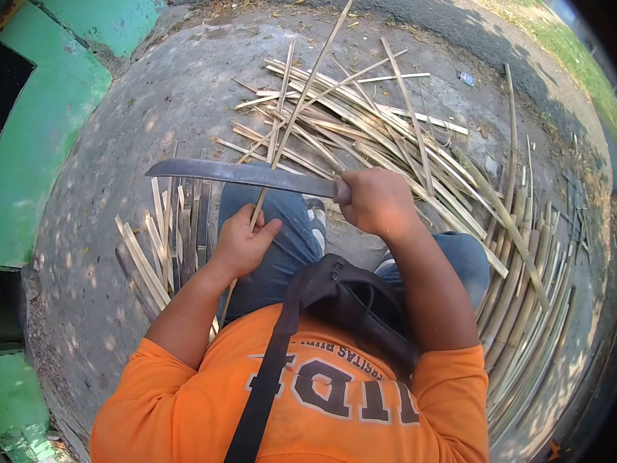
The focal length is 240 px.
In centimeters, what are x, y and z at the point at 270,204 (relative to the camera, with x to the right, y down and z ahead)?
(-6.4, -4.6, 39.5)

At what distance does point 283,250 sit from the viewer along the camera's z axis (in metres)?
0.40

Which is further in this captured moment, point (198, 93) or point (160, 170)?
point (198, 93)

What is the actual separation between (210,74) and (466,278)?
1317mm

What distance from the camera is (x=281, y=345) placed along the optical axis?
218 mm

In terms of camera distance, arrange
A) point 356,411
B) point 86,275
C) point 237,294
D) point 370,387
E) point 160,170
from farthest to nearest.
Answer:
1. point 86,275
2. point 237,294
3. point 160,170
4. point 370,387
5. point 356,411

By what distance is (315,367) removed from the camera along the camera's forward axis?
10.34 inches

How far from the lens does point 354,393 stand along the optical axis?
0.747ft

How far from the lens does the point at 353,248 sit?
782mm

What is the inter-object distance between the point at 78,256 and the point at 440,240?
1.40 m

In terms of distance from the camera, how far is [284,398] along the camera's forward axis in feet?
0.63

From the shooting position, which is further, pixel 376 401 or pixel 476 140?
pixel 476 140

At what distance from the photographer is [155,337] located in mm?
269

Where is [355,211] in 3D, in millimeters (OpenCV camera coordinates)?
(64, -27, 324)

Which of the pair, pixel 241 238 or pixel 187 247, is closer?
pixel 241 238

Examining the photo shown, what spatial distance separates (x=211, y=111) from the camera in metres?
0.88

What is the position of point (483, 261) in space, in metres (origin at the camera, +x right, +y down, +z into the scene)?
(0.320, 0.052, 0.341)

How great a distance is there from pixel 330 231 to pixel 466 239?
1.561 ft

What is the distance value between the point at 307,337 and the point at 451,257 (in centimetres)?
26.9

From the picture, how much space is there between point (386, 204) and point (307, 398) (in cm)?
25.1

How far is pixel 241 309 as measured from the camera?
400 millimetres

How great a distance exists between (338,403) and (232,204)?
13.52 inches

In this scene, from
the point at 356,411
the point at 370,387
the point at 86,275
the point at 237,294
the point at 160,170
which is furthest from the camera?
the point at 86,275
